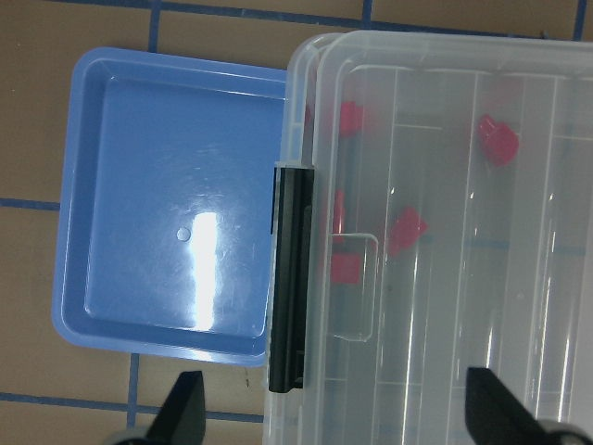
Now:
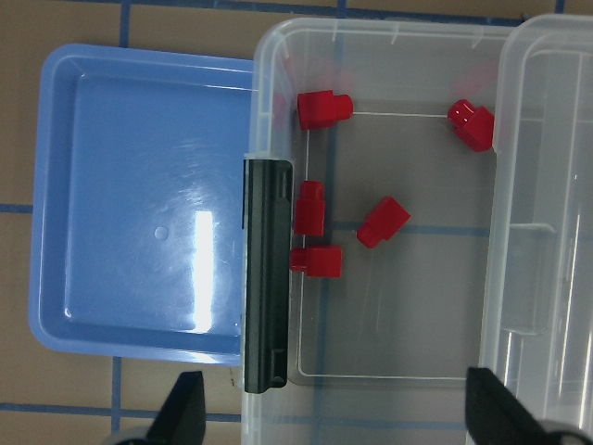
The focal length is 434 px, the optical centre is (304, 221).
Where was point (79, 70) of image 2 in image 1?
[109, 73]
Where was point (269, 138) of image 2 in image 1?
[300, 148]
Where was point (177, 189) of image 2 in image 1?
[200, 192]
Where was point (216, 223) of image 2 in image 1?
[237, 227]
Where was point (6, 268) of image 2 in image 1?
[31, 263]
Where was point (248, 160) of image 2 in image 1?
[279, 168]
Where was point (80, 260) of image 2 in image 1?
[102, 258]
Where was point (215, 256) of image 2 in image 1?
[235, 258]
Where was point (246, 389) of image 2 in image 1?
[271, 389]
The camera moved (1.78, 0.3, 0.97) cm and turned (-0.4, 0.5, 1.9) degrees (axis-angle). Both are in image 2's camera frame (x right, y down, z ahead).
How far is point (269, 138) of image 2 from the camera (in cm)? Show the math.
In image 1: (300, 148)
Lens distortion: small
Corrected for the turn = (300, 148) rotated by (0.4, -0.5, -1.9) degrees = (294, 145)
Shift in x = 294 - 269 = 25 px
Pixels from centre = 294 - 304 = -10 px
Depth = (focal length * move right - pixels from centre * move ahead) / shift = (434 * 1.78 - (-10) * 0.97) / 25 = (772.52 - (-9.7)) / 25 = 782.22 / 25 = 31.3 cm
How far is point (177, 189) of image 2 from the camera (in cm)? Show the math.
In image 1: (200, 192)
Lens distortion: small
Corrected for the turn = (200, 192) rotated by (0.4, -0.5, -1.9) degrees = (195, 192)
Shift in x = 195 - 177 = 18 px
Pixels from centre = 195 - 304 = -109 px
Depth = (focal length * move right - pixels from centre * move ahead) / shift = (434 * 1.78 - (-109) * 0.97) / 18 = (772.52 - (-105.73)) / 18 = 878.25 / 18 = 48.8 cm
